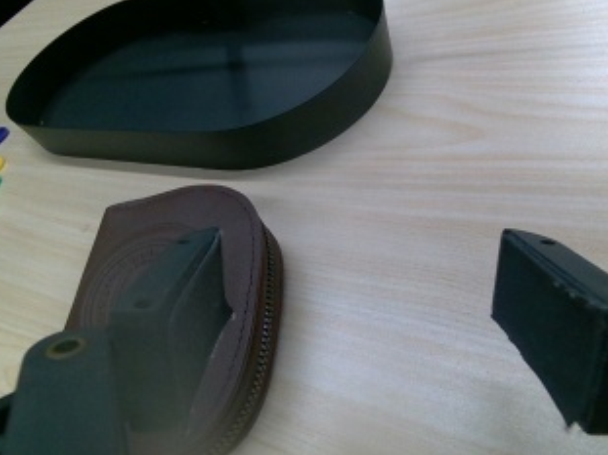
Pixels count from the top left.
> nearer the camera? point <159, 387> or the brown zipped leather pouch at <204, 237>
point <159, 387>
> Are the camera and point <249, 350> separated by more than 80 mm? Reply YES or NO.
YES
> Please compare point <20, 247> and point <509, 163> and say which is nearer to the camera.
point <509, 163>
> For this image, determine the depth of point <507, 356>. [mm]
139 mm
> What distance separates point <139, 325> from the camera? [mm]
67 mm
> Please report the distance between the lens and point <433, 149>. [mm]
201 mm
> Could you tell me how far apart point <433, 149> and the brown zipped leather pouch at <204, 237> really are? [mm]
140 mm
